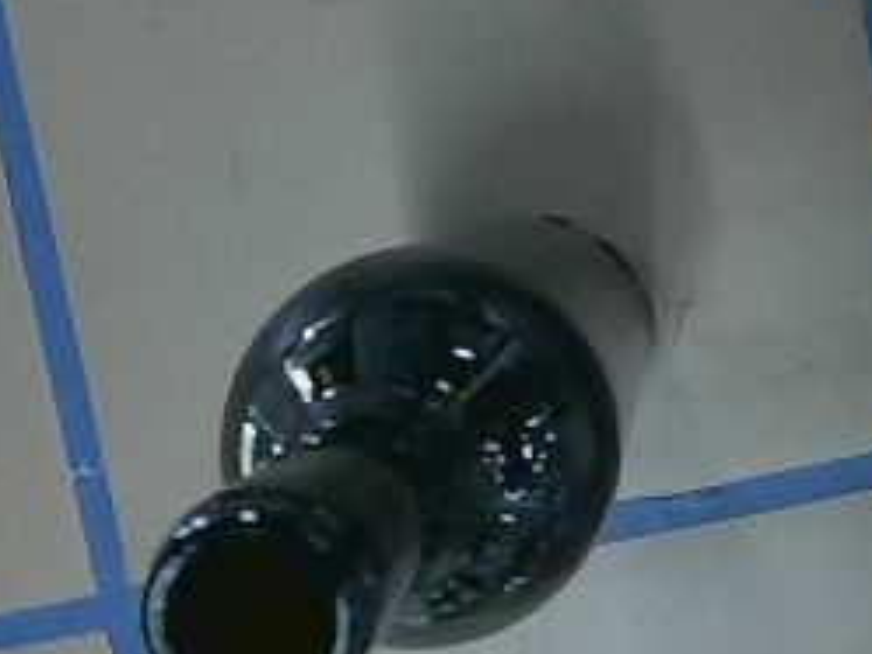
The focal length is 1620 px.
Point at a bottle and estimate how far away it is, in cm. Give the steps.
Location: (421, 414)
Edges: (228, 399), (582, 551)
Size in pixels = √((582 - 228)² + (551 - 399)²) = 385 px
Actual size ≈ 6.8 cm
Distance = focal length × actual size / size in pixels = 1620 × 6.8 / 385 = 28.6 cm
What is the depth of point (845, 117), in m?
0.43
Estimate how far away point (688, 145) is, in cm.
43.8
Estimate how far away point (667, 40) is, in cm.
43.7
